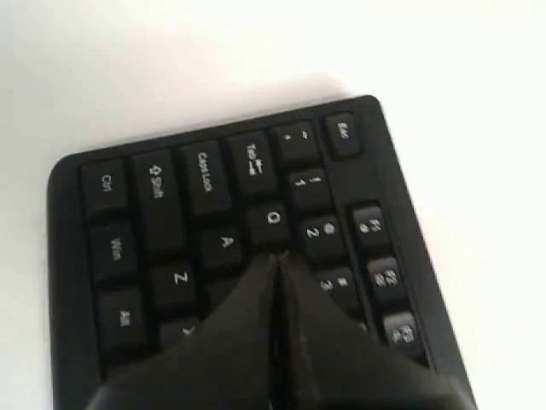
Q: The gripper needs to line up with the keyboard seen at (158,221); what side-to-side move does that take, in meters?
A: 0.044 meters left
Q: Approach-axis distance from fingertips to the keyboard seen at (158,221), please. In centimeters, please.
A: around 4.3 centimeters
